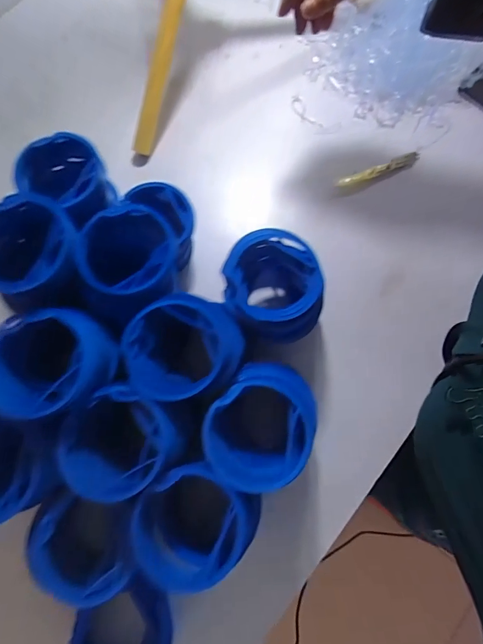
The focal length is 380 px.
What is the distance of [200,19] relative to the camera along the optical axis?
625 millimetres

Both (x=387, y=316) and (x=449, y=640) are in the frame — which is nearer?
(x=387, y=316)

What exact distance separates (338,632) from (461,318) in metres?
1.16

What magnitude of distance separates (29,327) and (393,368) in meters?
0.40

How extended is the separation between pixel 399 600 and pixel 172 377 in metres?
1.26

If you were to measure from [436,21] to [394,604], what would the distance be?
56.50 inches

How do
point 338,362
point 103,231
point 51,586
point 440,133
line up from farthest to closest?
point 440,133 → point 338,362 → point 103,231 → point 51,586

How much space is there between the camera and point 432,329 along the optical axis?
46.7 cm

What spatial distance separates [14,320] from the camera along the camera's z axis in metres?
0.34

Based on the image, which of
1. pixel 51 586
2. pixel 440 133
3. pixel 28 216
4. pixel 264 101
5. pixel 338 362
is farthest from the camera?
pixel 264 101

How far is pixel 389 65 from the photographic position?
535 mm

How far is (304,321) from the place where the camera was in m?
0.40

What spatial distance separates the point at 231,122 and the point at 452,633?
145.5 cm

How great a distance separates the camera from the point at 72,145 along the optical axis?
43.3 cm

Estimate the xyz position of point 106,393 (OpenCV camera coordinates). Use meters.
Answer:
(-0.121, 0.064, 0.344)

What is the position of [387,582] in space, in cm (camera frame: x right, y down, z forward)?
(46.0, 82.2, 120.9)

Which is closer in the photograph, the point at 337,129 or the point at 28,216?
the point at 28,216

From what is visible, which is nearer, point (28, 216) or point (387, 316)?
point (28, 216)

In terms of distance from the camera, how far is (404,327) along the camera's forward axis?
0.47m

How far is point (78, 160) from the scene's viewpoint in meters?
0.45

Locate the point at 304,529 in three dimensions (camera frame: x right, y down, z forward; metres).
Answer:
(0.070, 0.233, 0.428)

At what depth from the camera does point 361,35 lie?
1.816 ft

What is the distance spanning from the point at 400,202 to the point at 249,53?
343 millimetres
